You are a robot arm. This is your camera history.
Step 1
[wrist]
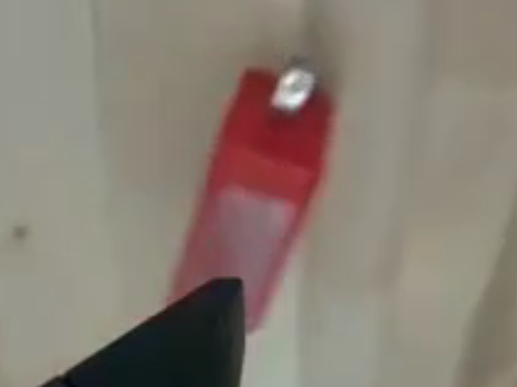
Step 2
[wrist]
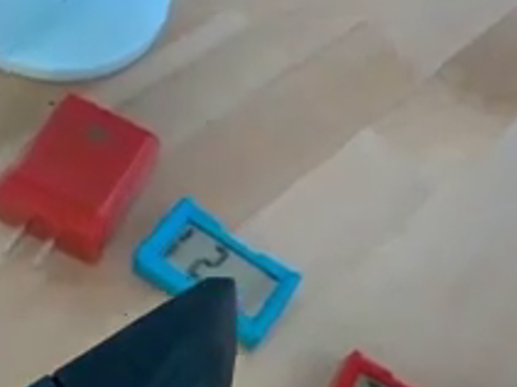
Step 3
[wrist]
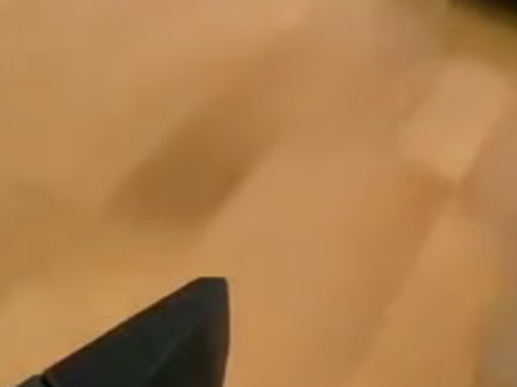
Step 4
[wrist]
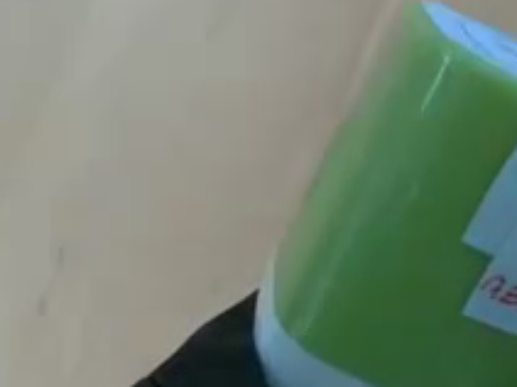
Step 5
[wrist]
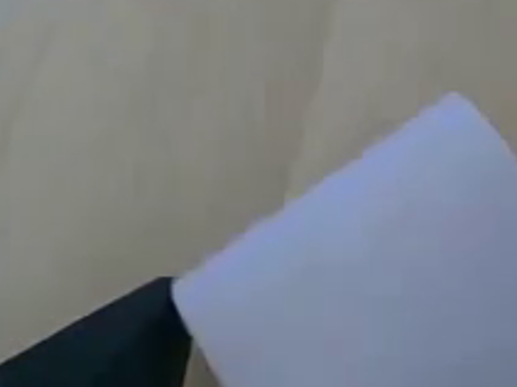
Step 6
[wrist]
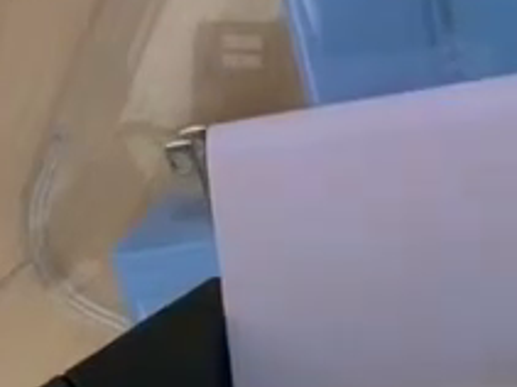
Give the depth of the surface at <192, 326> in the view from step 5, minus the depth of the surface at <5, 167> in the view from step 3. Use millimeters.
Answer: -296 mm
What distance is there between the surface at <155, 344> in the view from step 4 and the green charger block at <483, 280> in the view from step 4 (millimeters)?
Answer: 203 mm
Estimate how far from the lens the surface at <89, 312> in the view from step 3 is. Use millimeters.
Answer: 344 mm
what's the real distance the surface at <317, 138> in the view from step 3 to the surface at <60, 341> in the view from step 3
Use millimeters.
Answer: 175 mm
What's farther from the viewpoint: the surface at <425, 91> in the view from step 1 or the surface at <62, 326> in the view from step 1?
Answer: the surface at <62, 326> in the view from step 1
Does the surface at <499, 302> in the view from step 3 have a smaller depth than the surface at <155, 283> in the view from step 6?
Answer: no
